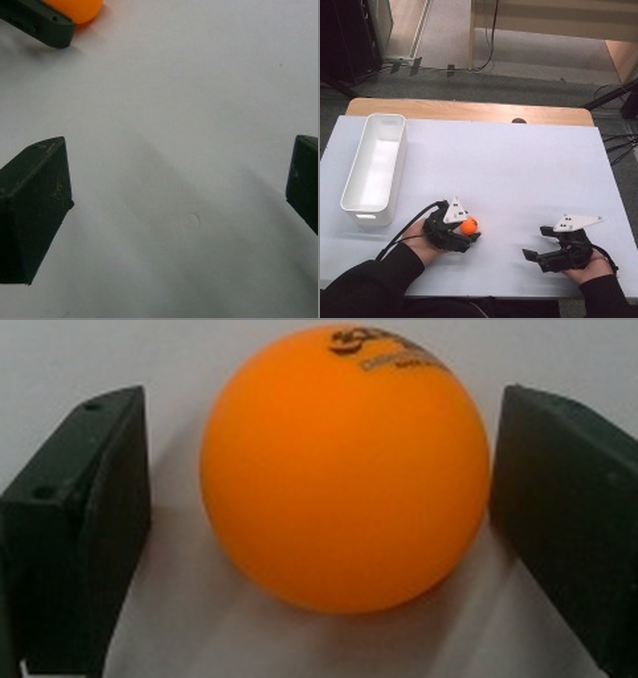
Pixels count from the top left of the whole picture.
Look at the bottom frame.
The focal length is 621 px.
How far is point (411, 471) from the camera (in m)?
0.072
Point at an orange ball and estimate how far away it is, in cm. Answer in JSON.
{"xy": [346, 468], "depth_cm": 7.1}
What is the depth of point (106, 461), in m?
0.073
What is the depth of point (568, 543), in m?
0.076
